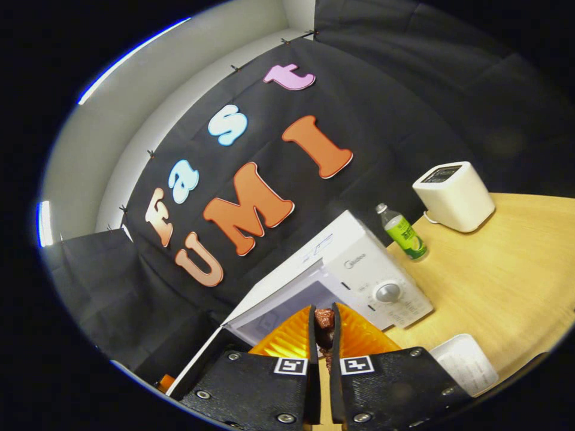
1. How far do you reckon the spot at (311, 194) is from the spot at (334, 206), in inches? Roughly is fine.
Around 4 in.
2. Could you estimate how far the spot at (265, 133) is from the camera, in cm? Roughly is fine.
It's 76 cm away.
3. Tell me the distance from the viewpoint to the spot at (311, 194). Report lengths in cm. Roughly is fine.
Depth: 75 cm.
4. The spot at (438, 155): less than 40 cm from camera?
no
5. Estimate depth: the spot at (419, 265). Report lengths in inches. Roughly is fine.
Close to 16 in.
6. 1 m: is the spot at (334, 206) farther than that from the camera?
no
